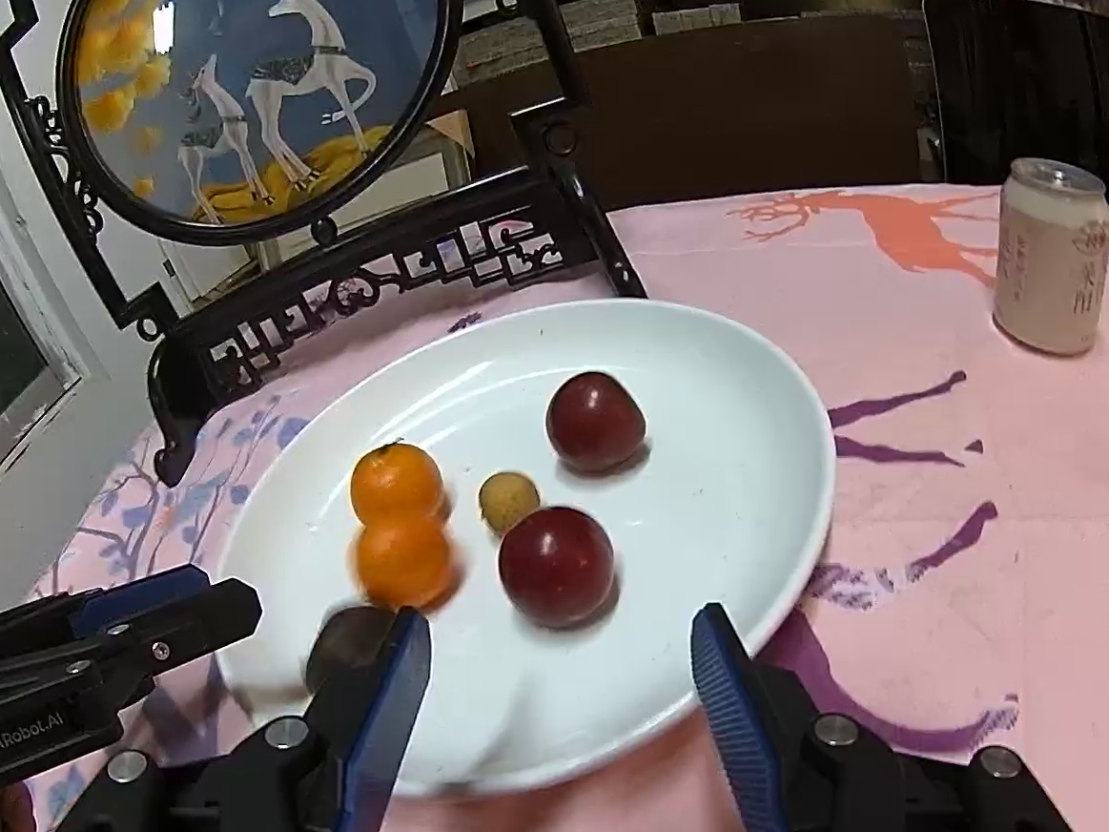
In an unaltered print of this photo, which half, right or left, should you tell a friend to check for the part of the white plate at (724, 511)?
Answer:
right
With the gripper at the image centre, which of its sides is more likely to bump the white plate at (724, 511), right or left?
Answer:
right
